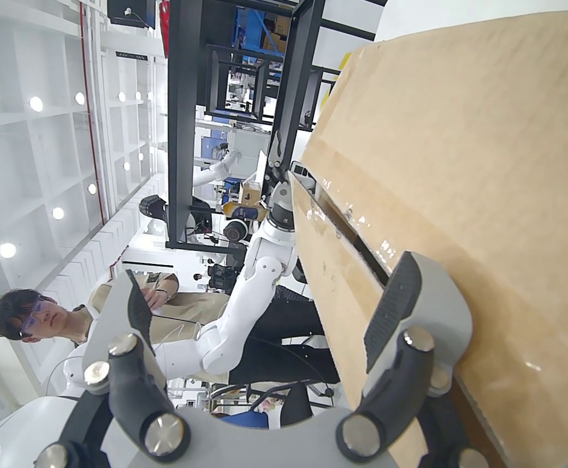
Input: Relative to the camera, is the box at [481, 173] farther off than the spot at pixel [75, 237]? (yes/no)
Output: No
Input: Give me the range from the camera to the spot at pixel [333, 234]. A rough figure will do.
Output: The depth is 21 cm.
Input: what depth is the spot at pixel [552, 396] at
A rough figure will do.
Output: 6 cm from the camera.
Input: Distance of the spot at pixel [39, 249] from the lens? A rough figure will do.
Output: About 379 cm from the camera.
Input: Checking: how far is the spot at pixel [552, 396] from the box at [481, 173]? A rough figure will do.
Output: I'd say 7 cm.
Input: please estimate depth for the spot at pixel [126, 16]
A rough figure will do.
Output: That's 313 cm.
